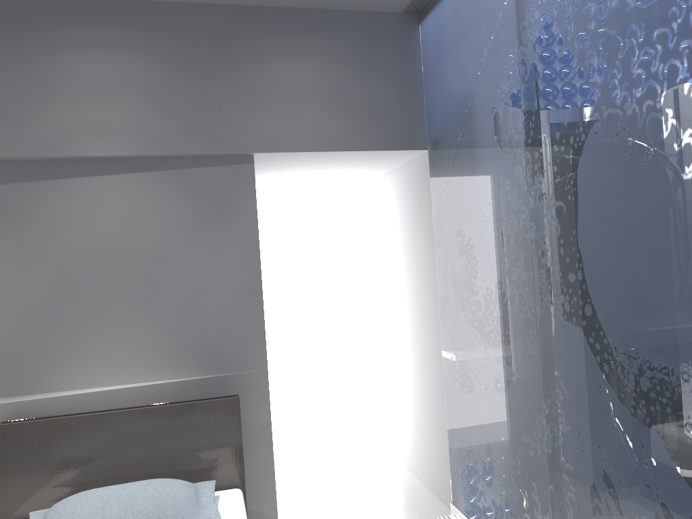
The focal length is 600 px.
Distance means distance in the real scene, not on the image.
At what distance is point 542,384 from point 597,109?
1.01 meters

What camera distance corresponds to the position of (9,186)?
2792mm

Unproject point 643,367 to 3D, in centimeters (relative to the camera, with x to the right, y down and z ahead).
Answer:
(85, 31, 171)

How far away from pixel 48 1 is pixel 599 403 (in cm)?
289

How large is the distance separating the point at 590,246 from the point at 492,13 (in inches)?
44.5

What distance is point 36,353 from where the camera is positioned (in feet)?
9.20

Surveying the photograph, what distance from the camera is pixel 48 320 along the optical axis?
2820mm

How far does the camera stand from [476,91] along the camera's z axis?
2650 millimetres

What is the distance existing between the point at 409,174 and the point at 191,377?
5.64 feet

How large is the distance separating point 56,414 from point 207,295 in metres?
0.86

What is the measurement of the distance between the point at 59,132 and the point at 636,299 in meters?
2.52

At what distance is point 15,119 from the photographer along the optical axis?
108 inches

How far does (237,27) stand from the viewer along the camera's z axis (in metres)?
3.02

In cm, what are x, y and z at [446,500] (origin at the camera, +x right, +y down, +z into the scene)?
(57, 136, 338)

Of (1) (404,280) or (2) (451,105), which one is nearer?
(2) (451,105)

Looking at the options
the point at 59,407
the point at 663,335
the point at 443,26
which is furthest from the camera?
the point at 443,26

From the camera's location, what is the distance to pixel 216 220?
9.86 ft

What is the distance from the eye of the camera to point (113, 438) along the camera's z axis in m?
2.67

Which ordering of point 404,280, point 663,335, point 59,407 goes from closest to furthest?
point 663,335
point 59,407
point 404,280

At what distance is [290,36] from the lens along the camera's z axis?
3.09 metres

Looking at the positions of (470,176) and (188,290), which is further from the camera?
(188,290)

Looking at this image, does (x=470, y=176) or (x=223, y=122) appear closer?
(x=470, y=176)

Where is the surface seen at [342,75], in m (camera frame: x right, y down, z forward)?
(-0.02, -0.97, 3.16)
